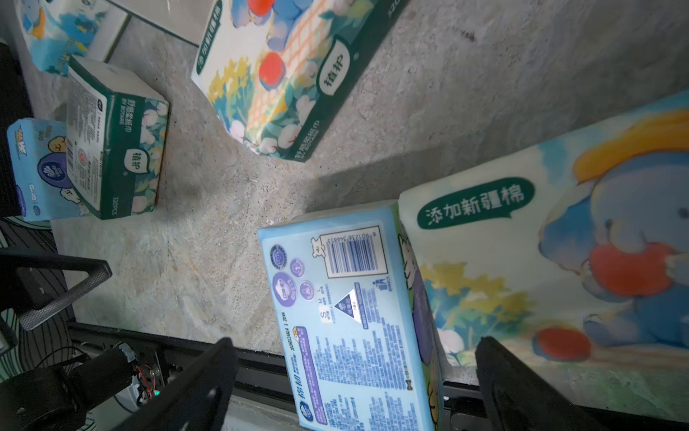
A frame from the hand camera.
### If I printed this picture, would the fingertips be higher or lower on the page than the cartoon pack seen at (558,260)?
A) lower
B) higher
A) lower

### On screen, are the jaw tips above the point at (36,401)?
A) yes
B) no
A) yes

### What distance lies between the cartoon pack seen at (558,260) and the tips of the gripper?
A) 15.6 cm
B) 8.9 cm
B) 8.9 cm

